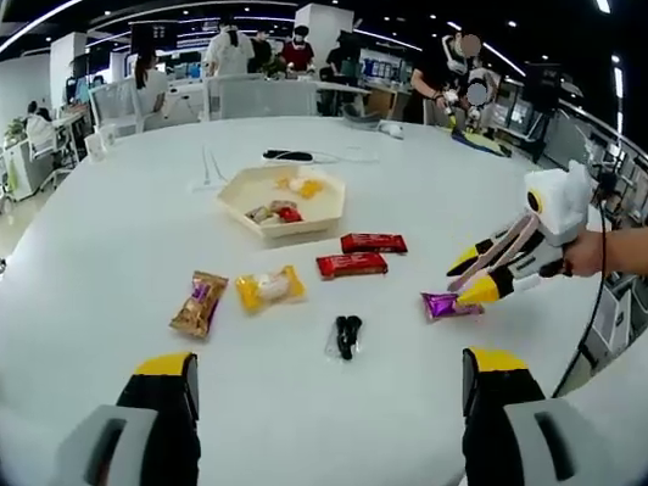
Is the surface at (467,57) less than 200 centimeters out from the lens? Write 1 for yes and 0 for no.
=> 1
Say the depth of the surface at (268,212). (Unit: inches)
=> Looks like 15.4 inches.
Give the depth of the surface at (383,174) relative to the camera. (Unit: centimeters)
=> 59.2 centimeters, roughly.
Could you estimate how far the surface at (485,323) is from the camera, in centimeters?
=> It's 27.4 centimeters away.
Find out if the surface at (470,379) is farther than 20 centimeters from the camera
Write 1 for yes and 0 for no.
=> 0
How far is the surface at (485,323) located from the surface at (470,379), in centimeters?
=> Roughly 24.5 centimeters in a straight line.
